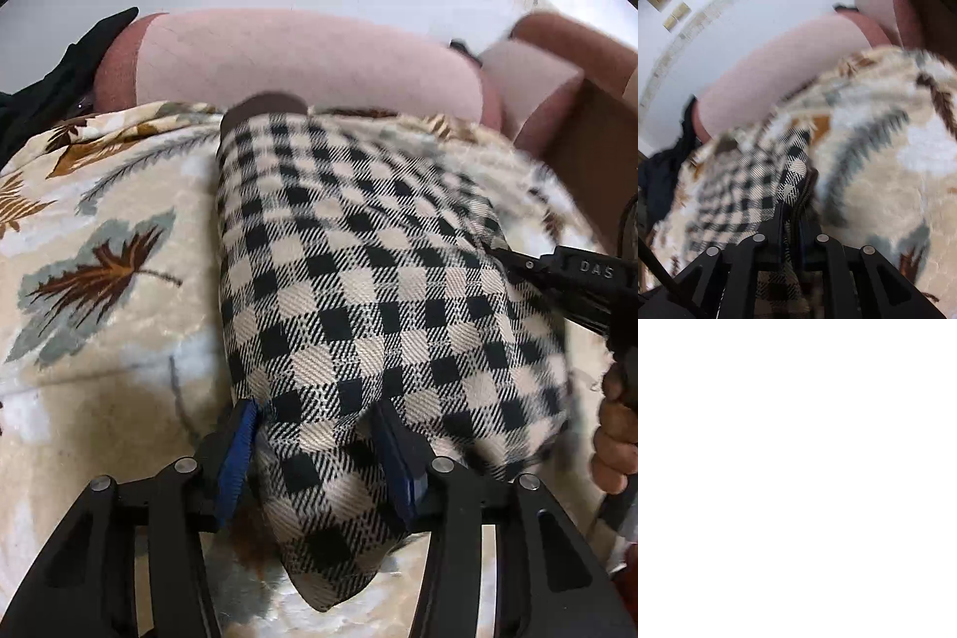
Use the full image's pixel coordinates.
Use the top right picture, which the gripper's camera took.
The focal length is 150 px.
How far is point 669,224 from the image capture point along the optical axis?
347mm

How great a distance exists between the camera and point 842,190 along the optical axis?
17.9 cm

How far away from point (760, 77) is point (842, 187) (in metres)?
0.399

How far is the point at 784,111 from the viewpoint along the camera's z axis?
1.262 feet

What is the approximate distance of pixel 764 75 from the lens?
0.399m

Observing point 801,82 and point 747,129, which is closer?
point 801,82

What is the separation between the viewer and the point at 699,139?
56.0 cm

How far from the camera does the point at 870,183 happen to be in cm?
16.2

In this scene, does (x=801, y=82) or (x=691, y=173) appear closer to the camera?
(x=801, y=82)

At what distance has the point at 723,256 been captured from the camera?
0.197ft

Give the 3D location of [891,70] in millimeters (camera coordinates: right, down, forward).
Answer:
(220, -209, 252)

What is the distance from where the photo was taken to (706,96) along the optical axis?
465 mm

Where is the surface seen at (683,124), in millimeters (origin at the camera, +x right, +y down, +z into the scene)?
(-506, -168, 525)

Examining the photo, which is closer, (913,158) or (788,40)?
(913,158)

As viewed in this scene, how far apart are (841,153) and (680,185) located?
59.4cm

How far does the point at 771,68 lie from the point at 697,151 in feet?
1.322

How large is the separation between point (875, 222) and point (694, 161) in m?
0.588
